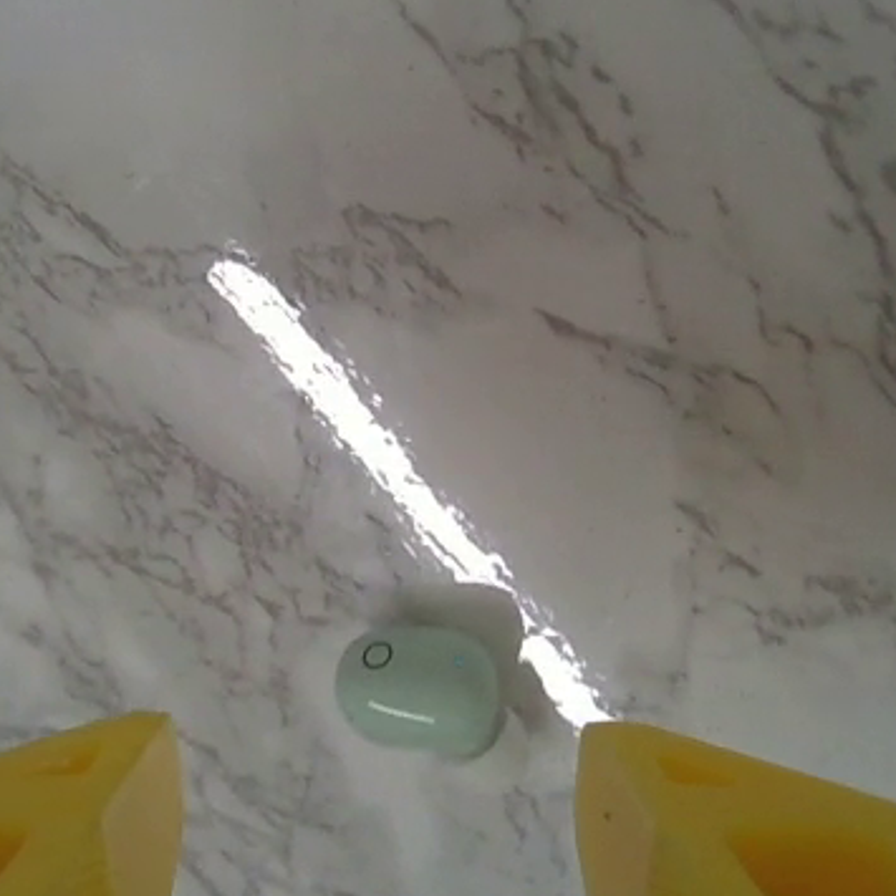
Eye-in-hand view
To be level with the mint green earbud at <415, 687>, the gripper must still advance 2.8 centimeters.
